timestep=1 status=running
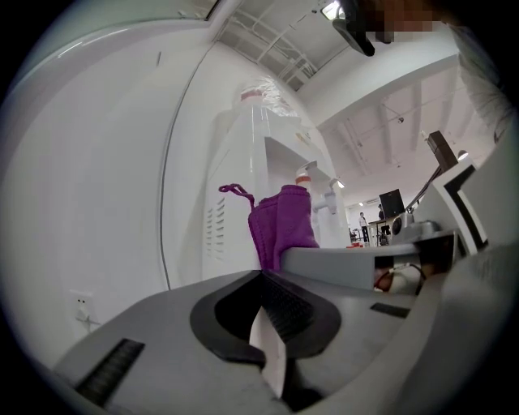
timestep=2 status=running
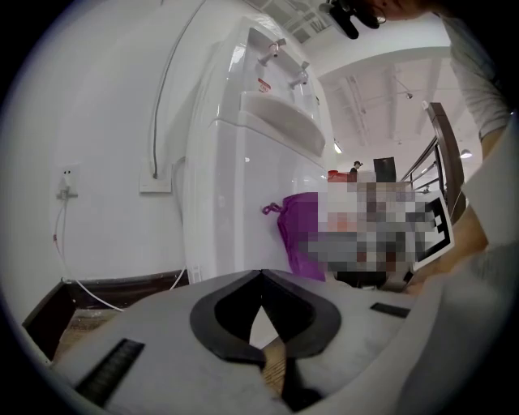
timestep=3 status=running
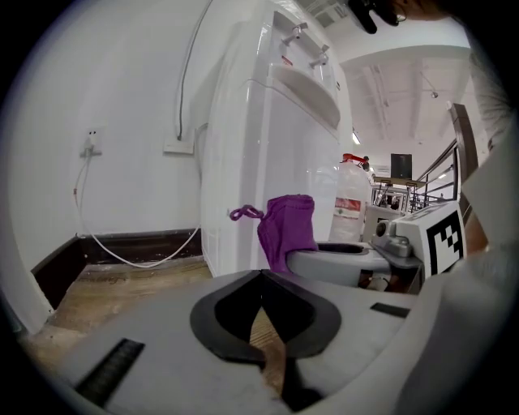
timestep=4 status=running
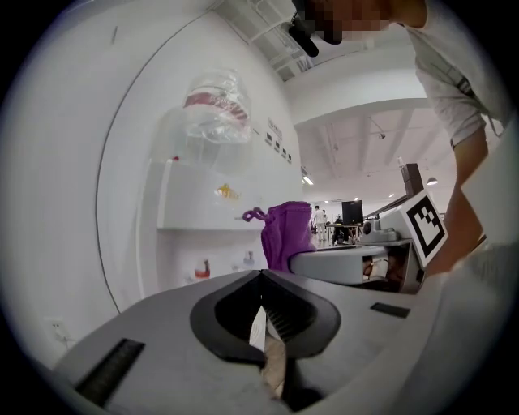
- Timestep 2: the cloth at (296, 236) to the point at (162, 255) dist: 373 mm
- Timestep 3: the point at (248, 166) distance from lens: 144 mm
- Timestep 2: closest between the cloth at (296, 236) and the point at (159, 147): the cloth at (296, 236)
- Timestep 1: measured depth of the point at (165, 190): 308 mm
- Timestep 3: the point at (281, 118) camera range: 157 mm
